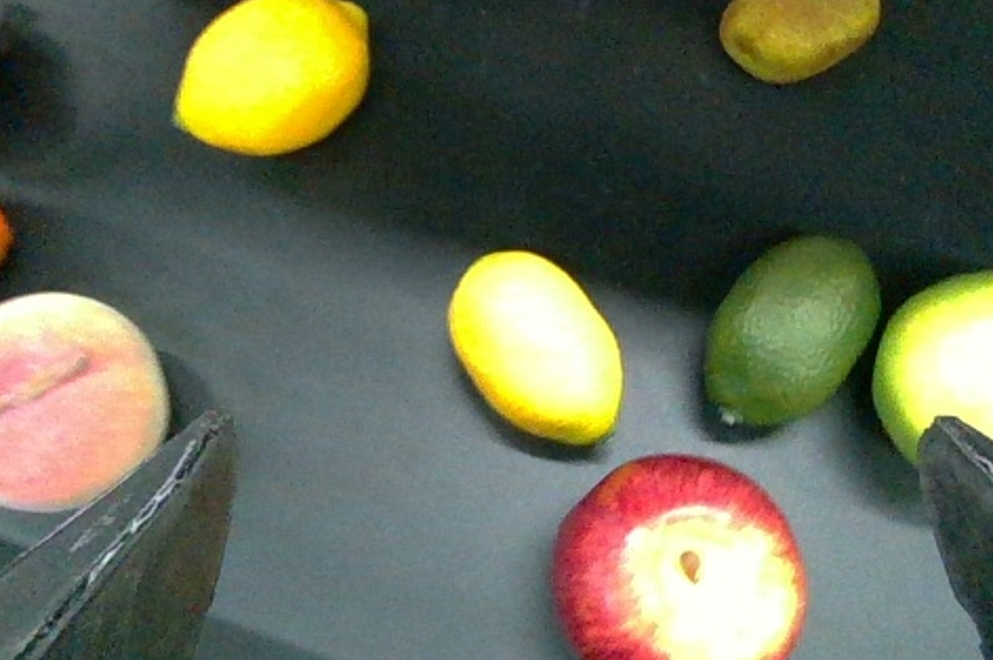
**To get to the red apple in this view, which way must the lemon slide, left or right?**
right

**So in this shot, is the lemon right or left of the smaller yellow oval fruit at pixel 535,345?**
left

**The red apple stays put; if you carried the black shelf deck there, would you move it right or left across the image?**
right

**Say whether the lemon appears up or down from the smaller yellow oval fruit at pixel 535,345 in the image.**
up

**Which way does the smaller yellow oval fruit at pixel 535,345 have to go in the picture to reach the black shelf deck? Up or down?**
up

**i want the dark green fruit at pixel 792,326 where the black shelf deck at pixel 463,165 is. how far left/right, up/down and forward/back in camera terms? Use inches. Positive means right and up and forward.**
(-5.0, 2.8, 3.1)

**with the lemon as reference, is the red apple up or down in the image**
down

